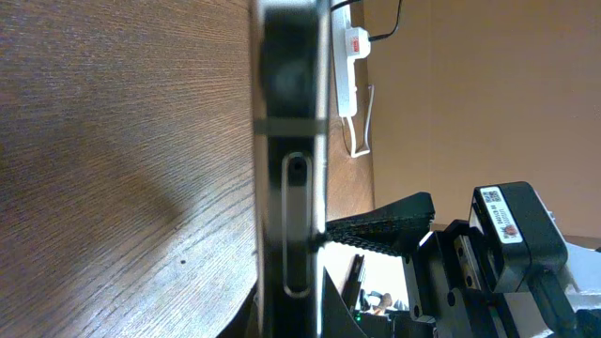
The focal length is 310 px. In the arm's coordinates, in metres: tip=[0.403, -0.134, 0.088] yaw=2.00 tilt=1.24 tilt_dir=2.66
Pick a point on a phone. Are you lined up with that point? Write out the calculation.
Phone: at (288, 22)
Where the gripper would land, going straight down: (84, 257)
Offset right in the image ≈ -0.051 m (as if seen from straight overhead; perspective puts the point's pixel right of the landing spot)
Offset up in the image ≈ 0.050 m
Image right, in the arm's axes = (cos(yaw), sin(yaw)) = (cos(2.00), sin(2.00)) = (-0.416, 0.909)
Image up, in the arm's axes = (-sin(yaw), cos(yaw)) = (-0.909, -0.416)
Move = offset right * image right + offset up * image up = -0.051 * (-0.416, 0.909) + 0.050 * (-0.909, -0.416) = (-0.024, -0.067) m
Goal = tip + move = (0.403, -0.134) + (-0.024, -0.067) = (0.379, -0.201) m
Length of the move = sqrt((-0.024)^2 + (-0.067)^2) = 0.071 m
Lined up (within 0.02 m)? 0.071 >= 0.02, so no
